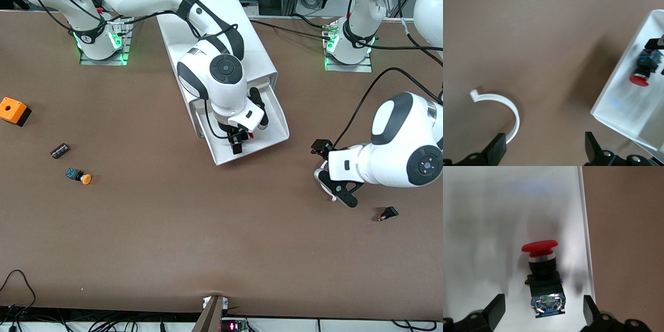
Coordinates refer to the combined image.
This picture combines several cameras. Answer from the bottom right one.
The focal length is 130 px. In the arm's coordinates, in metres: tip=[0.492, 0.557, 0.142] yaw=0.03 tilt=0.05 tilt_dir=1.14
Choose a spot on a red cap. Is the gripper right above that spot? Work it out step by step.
Red cap: pixel (540, 246)
Going straight down, the gripper lands at: (545, 298)
Offset right in the picture ≈ -0.004 m
Offset up in the picture ≈ 0.064 m
Picture right, in the arm's axes = (cos(yaw), sin(yaw)) = (cos(0.03), sin(0.03)) = (1.000, 0.030)
Picture up, in the arm's axes = (-sin(yaw), cos(yaw)) = (-0.030, 1.000)
Move = offset right · picture right + offset up · picture up = -0.004 · (1.000, 0.030) + 0.064 · (-0.030, 1.000) = (-0.006, 0.064) m
New position = tip + move = (0.492, 0.557) + (-0.006, 0.064) = (0.486, 0.621) m
Distance to move = √((-0.006)² + 0.064²) = 0.064 m
Lined up (within 0.02 m)? 0.064 ≥ 0.02, so no
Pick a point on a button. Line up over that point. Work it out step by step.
Button: pixel (543, 276)
Going straight down, the gripper lands at: (545, 298)
Offset right in the picture ≈ -0.001 m
Offset up in the picture ≈ 0.032 m
Picture right, in the arm's axes = (cos(yaw), sin(yaw)) = (cos(0.03), sin(0.03)) = (1.000, 0.030)
Picture up, in the arm's axes = (-sin(yaw), cos(yaw)) = (-0.030, 1.000)
Move = offset right · picture right + offset up · picture up = -0.001 · (1.000, 0.030) + 0.032 · (-0.030, 1.000) = (-0.002, 0.032) m
New position = tip + move = (0.492, 0.557) + (-0.002, 0.032) = (0.490, 0.589) m
Distance to move = √((-0.002)² + 0.032²) = 0.032 m
Lined up before moving (within 0.02 m)? 0.032 ≥ 0.02, so no
